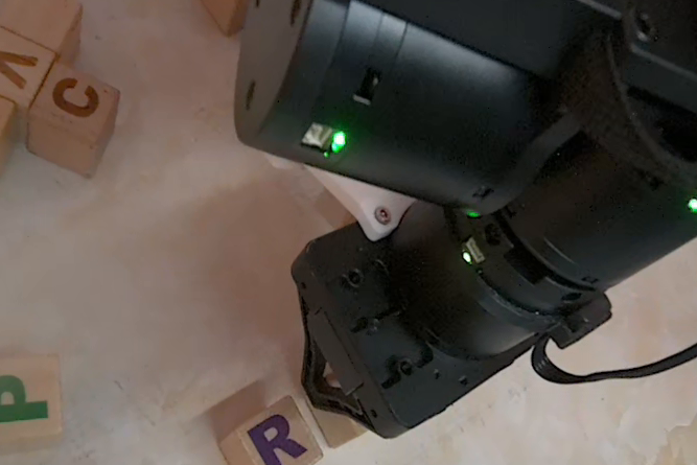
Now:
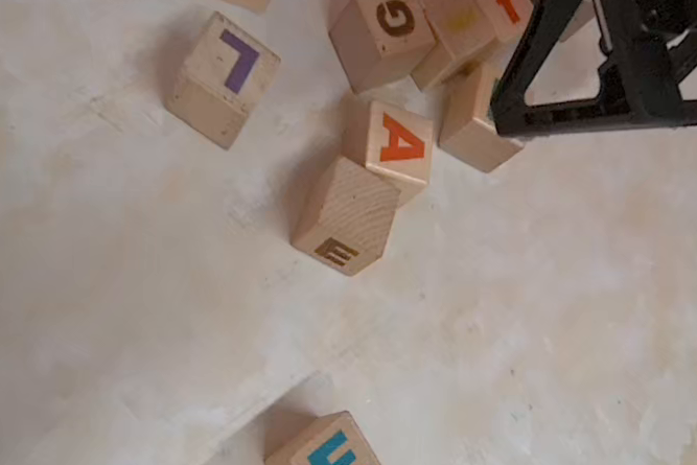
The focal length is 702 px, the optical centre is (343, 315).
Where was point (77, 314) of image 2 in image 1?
[175, 254]
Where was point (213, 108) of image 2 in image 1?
hidden
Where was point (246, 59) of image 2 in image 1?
hidden
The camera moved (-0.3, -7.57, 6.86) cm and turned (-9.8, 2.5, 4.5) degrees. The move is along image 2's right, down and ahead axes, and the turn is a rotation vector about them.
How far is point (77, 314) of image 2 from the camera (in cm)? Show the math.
Match in image 1: (175, 254)
Lens distortion: small
With the camera's turn undone = (175, 254) rotated by (9.8, -2.5, -4.5) degrees = (128, 144)
Parallax in y = 144 − 314 = -170 px
Pixels from centre = 144 − 315 = -171 px
Depth = (focal length × move down − pixels from centre × move ahead) ÷ parallax = (702 × (-7.57) − (-171) × 6.86) ÷ (-170) = (-5314.14 − (-1173.06)) ÷ (-170) = -4141.08 ÷ (-170) = 24.4 cm
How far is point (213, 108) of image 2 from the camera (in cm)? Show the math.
Match in image 1: hidden, so can't triangulate
Depth ≈ 26.6 cm
